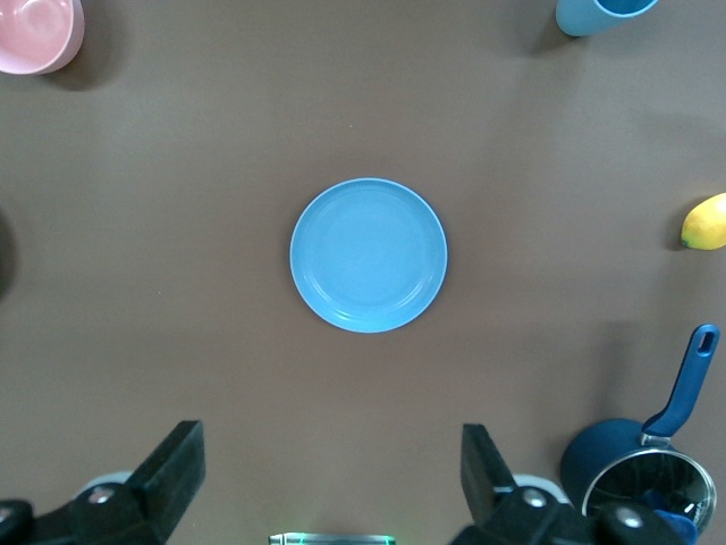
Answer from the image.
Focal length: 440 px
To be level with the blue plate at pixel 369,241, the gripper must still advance 41 cm.
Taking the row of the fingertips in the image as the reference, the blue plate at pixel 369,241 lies above it.
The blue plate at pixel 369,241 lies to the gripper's right.
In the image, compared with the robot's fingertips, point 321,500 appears lower.
